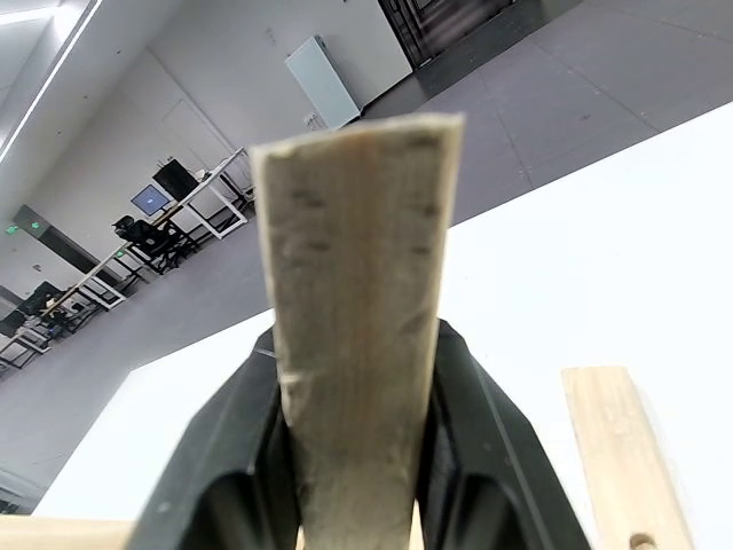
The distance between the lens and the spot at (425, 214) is 2 inches.
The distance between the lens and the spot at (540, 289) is 12 inches.
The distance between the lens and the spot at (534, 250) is 13 inches.
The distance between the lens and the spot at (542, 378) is 10 inches.
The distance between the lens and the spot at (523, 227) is 15 inches.
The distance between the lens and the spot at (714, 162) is 11 inches.
